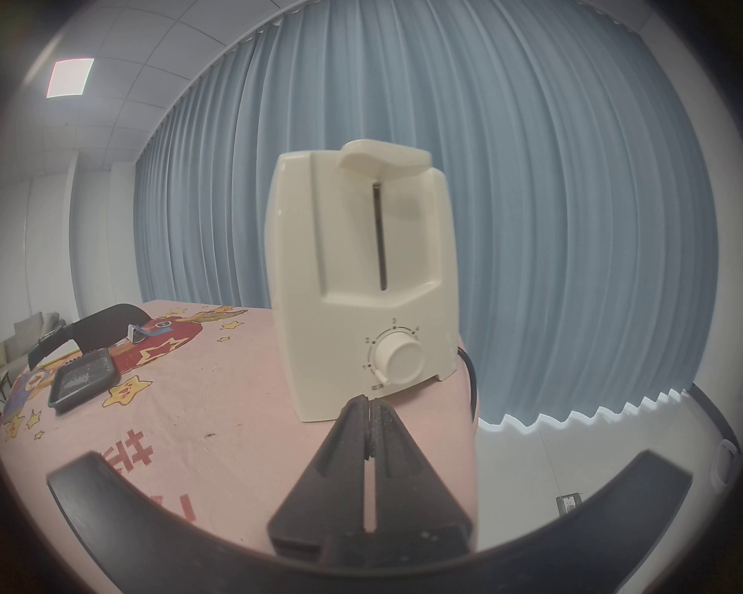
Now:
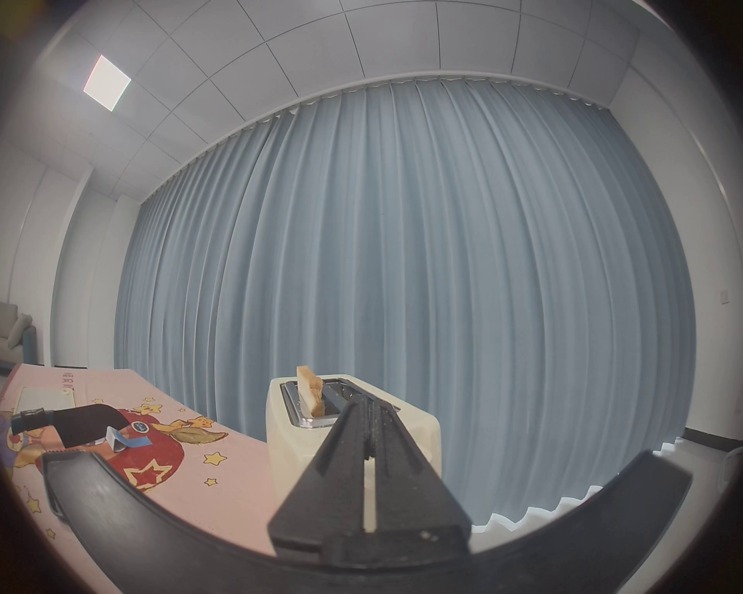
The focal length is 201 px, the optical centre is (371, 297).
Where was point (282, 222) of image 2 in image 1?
[283, 127]
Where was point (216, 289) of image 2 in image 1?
[227, 209]
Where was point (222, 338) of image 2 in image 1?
[241, 253]
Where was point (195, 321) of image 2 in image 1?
[213, 247]
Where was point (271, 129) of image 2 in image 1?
[255, 46]
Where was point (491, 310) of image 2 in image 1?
[510, 194]
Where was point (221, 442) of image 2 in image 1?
[239, 315]
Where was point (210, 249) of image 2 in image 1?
[214, 174]
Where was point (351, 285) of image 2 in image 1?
hidden
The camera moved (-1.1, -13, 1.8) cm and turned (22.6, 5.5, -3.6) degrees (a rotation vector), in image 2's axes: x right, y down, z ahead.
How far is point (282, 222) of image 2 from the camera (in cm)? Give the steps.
In image 1: (283, 127)
Lens distortion: too large to triangulate
Depth ≈ 101.8 cm
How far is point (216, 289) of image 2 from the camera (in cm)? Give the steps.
In image 1: (227, 209)
Lens distortion: too large to triangulate
Depth ≈ 100.5 cm
